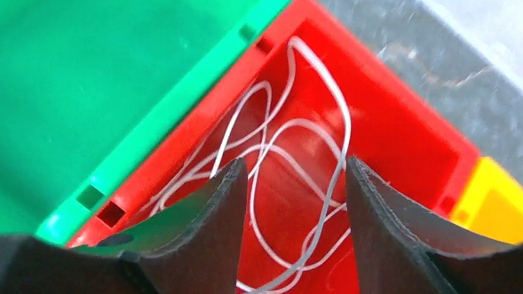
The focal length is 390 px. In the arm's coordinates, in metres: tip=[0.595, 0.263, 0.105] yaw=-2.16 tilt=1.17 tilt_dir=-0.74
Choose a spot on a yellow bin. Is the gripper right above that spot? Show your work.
Yellow bin: at (498, 210)
Spot straight below the gripper: (247, 186)
Offset right in the picture ≈ 0.119 m
Offset up in the picture ≈ -0.016 m
Picture right, in the arm's axes = (cos(yaw), sin(yaw)) = (cos(-2.16), sin(-2.16)) = (-0.556, -0.831)
Picture up, in the arm's axes = (-sin(yaw), cos(yaw)) = (0.831, -0.556)
Move = offset right * picture right + offset up * picture up = 0.119 * (-0.556, -0.831) + (-0.016) * (0.831, -0.556) = (-0.079, -0.090) m
Target = tip + move = (0.595, 0.263) + (-0.079, -0.090) = (0.516, 0.173) m
Length of the move = sqrt((-0.079)^2 + (-0.090)^2) = 0.120 m
Lined up (within 0.02 m)? 0.120 >= 0.02, so no
